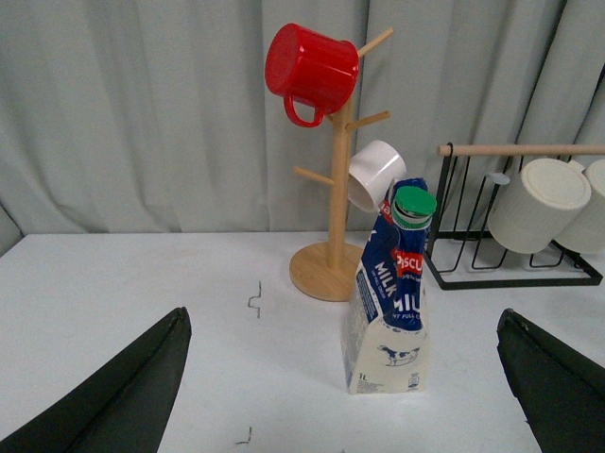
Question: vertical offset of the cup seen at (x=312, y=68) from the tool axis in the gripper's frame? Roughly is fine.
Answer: The gripper's vertical error to the cup seen at (x=312, y=68), expressed in its own frame, is 3 centimetres up.

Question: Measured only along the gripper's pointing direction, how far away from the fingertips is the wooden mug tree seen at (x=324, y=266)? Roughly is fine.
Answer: The wooden mug tree seen at (x=324, y=266) is 34 centimetres ahead.

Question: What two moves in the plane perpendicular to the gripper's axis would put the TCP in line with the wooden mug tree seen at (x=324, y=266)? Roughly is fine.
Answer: To line the gripper up with the wooden mug tree seen at (x=324, y=266) in its own frame, it should move 2 centimetres right and 23 centimetres down.

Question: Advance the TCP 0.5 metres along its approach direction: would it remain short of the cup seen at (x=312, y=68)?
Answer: no

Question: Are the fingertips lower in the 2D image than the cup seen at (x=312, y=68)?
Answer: Yes.

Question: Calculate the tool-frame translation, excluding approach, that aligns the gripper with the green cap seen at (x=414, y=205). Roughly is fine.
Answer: To center the green cap seen at (x=414, y=205) on the tool axis, the gripper moves 7 centimetres right and 5 centimetres down.

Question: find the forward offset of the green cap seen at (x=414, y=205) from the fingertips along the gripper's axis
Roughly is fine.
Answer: 16 centimetres forward.

